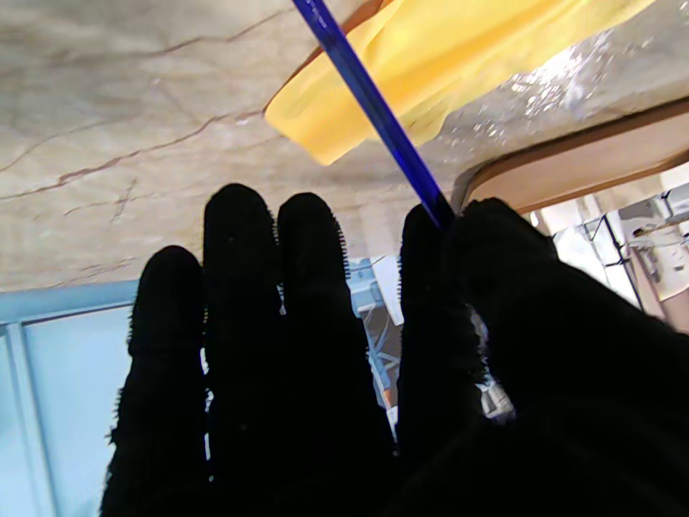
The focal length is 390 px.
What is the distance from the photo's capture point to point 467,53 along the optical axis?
0.640 feet

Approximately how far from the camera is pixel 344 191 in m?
0.330

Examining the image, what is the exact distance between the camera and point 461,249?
0.081 metres

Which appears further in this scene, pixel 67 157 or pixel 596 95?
pixel 596 95

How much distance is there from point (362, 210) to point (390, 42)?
22.2 cm

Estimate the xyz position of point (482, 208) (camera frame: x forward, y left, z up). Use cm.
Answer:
(8.5, -3.0, 1.1)

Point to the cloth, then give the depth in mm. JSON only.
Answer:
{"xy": [441, 65], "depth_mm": 197}

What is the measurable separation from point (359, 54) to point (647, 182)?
59.7cm

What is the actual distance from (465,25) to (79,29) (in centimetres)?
15.5

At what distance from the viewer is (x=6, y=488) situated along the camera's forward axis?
0.305 m

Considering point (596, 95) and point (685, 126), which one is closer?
point (596, 95)

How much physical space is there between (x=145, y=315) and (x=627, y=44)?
288 mm

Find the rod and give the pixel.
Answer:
(376, 111)

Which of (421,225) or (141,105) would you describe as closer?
(421,225)

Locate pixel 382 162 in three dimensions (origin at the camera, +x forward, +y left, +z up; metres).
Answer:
(0.297, -0.029, 0.072)

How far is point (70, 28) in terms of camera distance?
0.126m

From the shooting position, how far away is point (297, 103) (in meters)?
0.194

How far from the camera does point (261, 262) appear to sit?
88mm

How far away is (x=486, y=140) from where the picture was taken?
30.6cm
